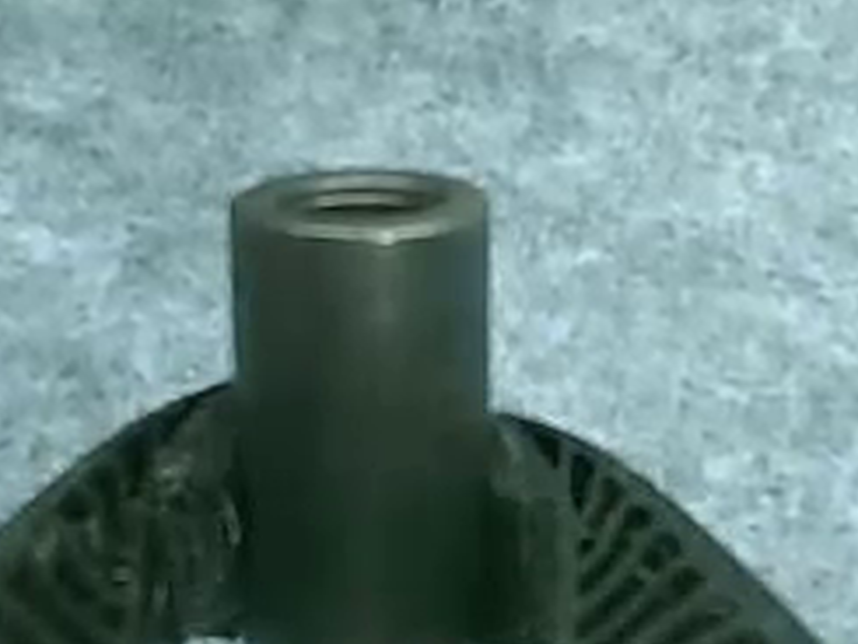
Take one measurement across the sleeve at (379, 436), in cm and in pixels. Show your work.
Real span ≈ 1.8 cm
Endpoints: (236, 439), (495, 434)
Span in pixels = √((495 − 236)² + (439 − 434)²) = 259 px
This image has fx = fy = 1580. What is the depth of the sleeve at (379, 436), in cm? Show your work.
Distance from the camera = focal length × real span ÷ span in pixels = 1580 × 1.8 ÷ 259 = 11.0 cm
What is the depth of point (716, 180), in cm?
16.2
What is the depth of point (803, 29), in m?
0.17
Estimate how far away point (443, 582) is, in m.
0.11
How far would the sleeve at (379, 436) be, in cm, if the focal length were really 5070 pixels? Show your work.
Distance from the camera = focal length × real span ÷ span in pixels = 5070 × 1.8 ÷ 259 = 35.2 cm
